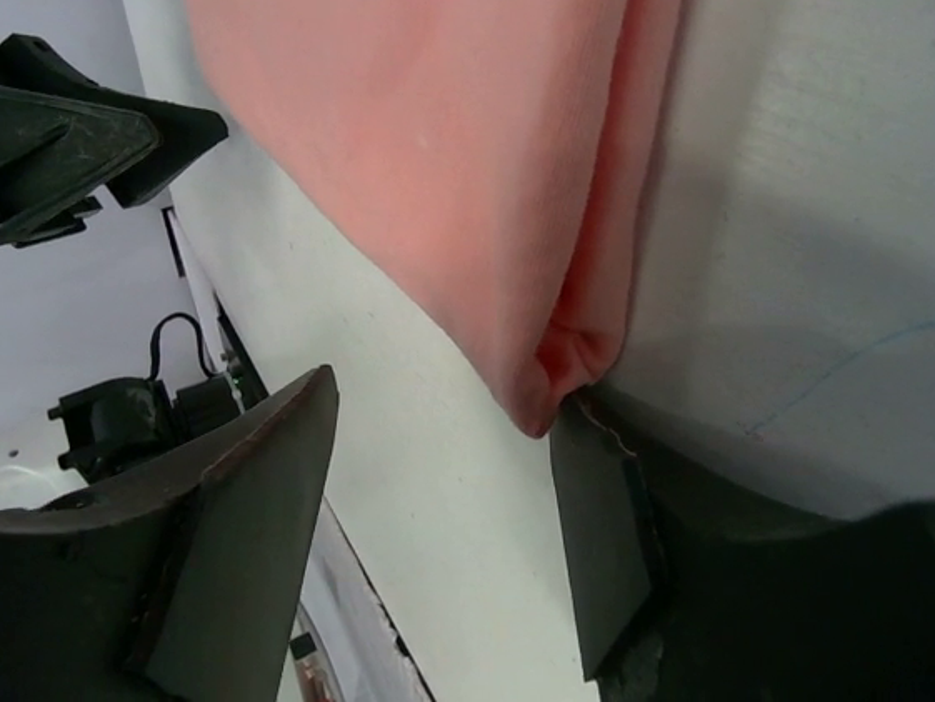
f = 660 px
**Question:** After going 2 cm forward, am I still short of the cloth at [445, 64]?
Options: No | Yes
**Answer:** Yes

